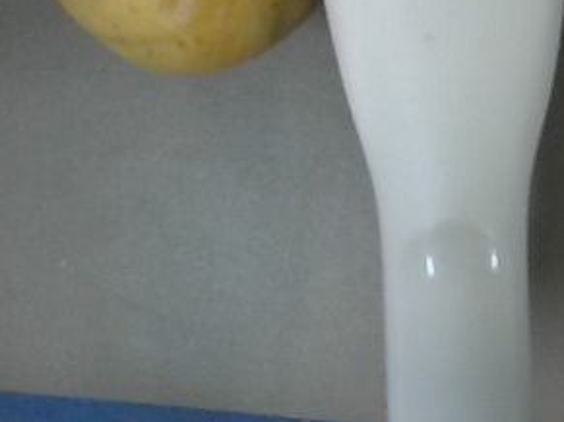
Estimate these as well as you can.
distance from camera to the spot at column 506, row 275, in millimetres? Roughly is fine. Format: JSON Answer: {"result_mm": 138}
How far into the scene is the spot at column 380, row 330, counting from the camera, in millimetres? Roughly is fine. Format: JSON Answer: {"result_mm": 209}
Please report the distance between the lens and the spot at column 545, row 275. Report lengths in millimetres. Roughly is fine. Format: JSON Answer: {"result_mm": 195}
